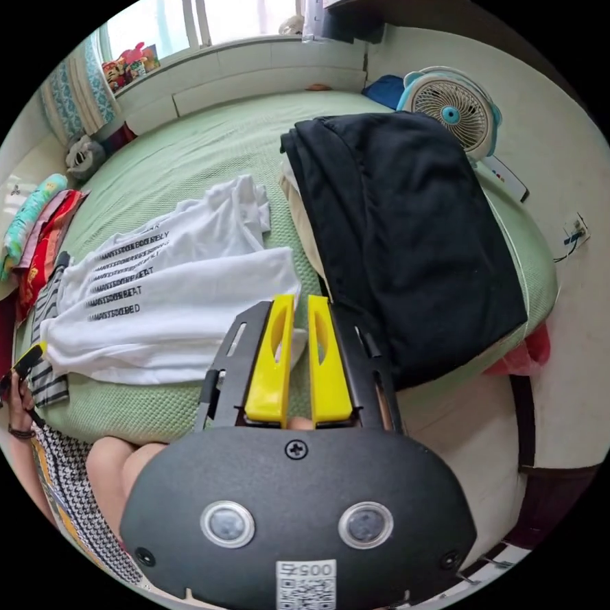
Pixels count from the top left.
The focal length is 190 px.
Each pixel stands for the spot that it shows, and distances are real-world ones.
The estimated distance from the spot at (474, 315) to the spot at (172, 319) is 32.1 centimetres.
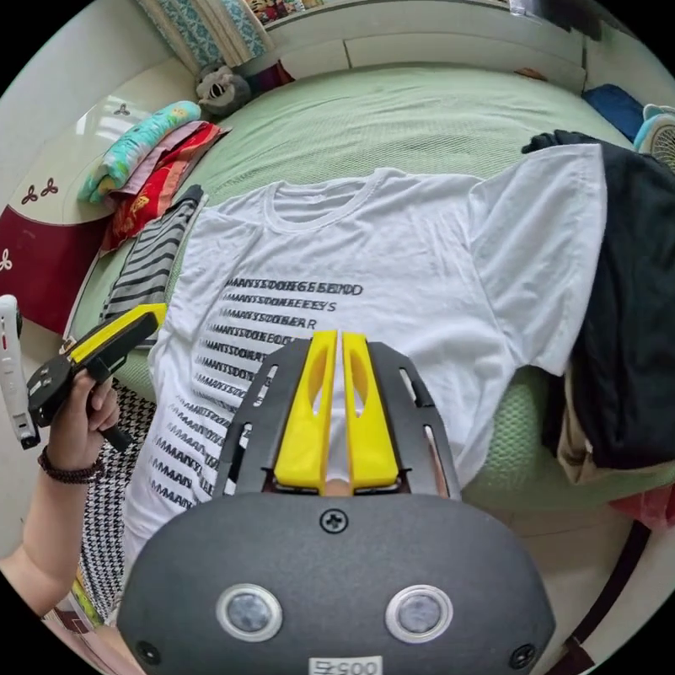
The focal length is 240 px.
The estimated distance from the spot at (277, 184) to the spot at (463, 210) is 31.1 centimetres.
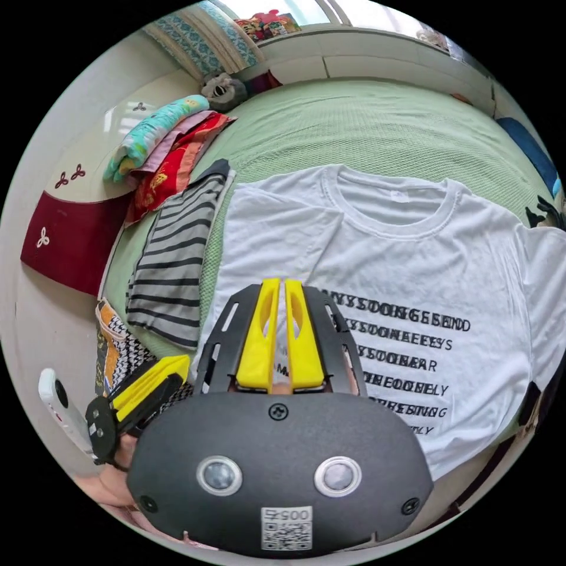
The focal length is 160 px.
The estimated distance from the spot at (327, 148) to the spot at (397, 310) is 29.8 centimetres.
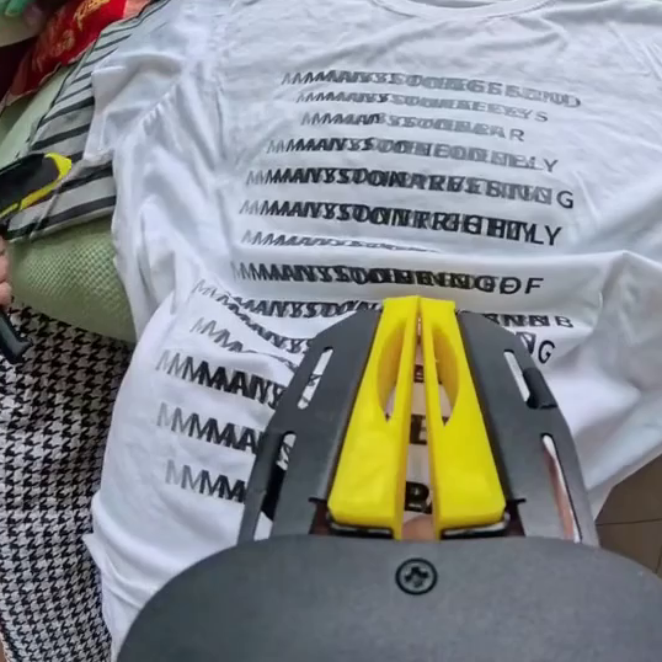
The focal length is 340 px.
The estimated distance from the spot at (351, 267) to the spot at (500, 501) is 15.2 centimetres.
